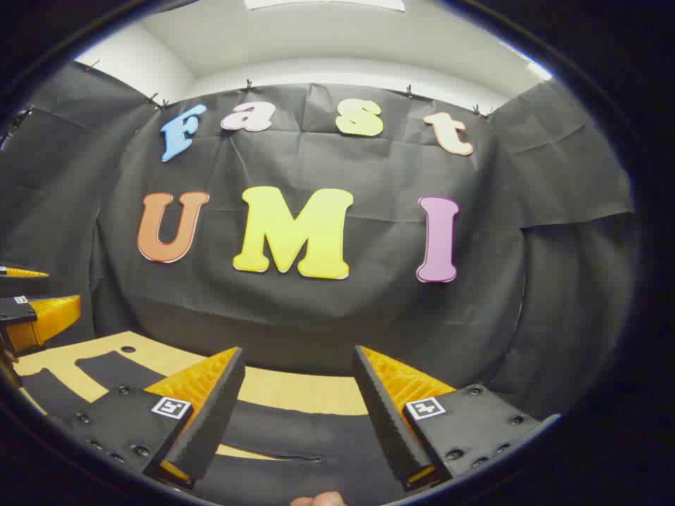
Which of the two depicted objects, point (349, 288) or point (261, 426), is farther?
point (349, 288)

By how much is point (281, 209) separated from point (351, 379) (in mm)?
647

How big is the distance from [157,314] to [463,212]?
116.6 centimetres

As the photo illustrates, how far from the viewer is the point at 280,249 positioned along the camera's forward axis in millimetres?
665

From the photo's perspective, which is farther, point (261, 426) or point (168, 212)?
point (168, 212)

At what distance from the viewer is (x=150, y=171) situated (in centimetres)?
62.9

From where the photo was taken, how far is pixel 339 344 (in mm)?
639

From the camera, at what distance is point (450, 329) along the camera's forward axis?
0.694 m

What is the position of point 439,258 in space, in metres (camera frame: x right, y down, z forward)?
(0.346, 0.020, 0.710)

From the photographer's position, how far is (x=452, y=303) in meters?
0.702

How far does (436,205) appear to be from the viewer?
745 mm

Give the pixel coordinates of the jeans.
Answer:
[299, 436]

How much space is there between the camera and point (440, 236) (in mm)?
724

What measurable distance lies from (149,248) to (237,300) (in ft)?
1.254

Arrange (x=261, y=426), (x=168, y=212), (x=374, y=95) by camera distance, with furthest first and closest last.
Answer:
(x=374, y=95)
(x=168, y=212)
(x=261, y=426)

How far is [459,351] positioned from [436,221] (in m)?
0.538

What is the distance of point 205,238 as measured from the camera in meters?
0.618

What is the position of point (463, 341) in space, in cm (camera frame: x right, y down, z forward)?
(48.3, 36.0, 68.6)
